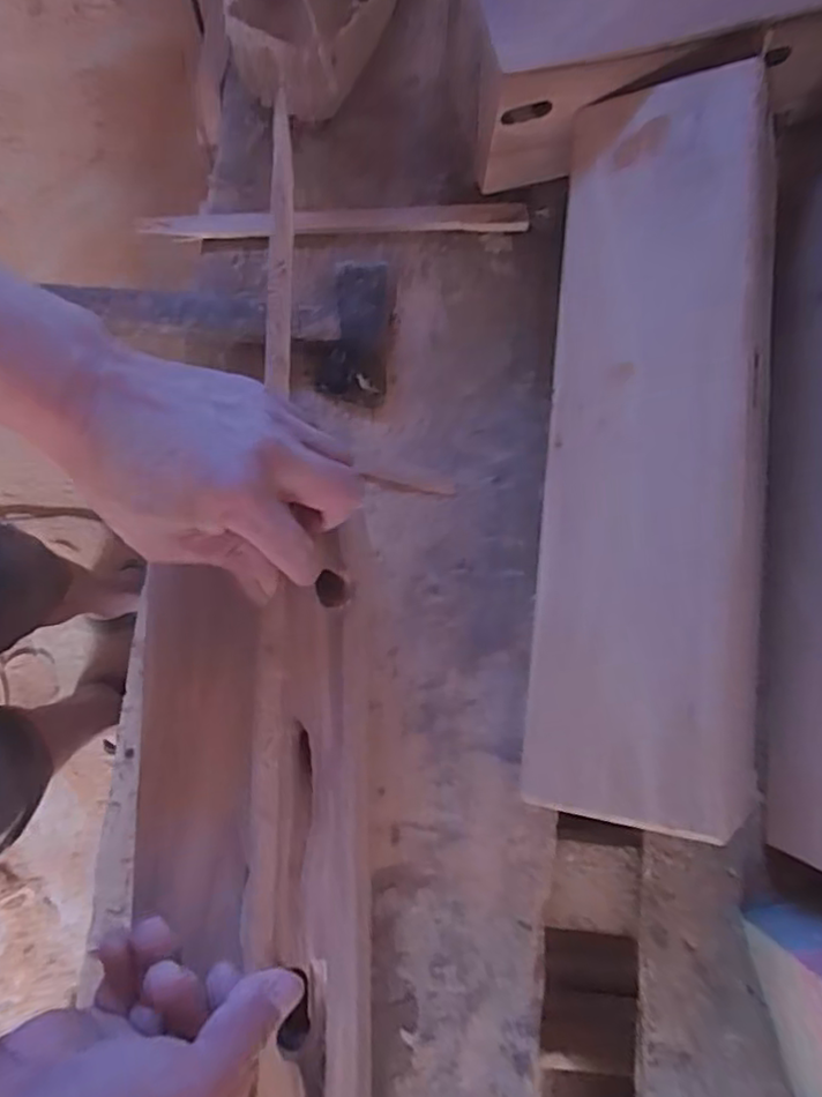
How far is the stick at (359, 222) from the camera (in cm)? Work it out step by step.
Edge pixels: (140, 227), (530, 218)
True size ≈ 30.0 cm
Size in pixels = √((530 − 140)² + (227 − 218)²) = 390 px
Focal length ≈ 730 px
Depth = focal length × true size ÷ size in pixels = 730 × 30.0 ÷ 390 = 56.2 cm
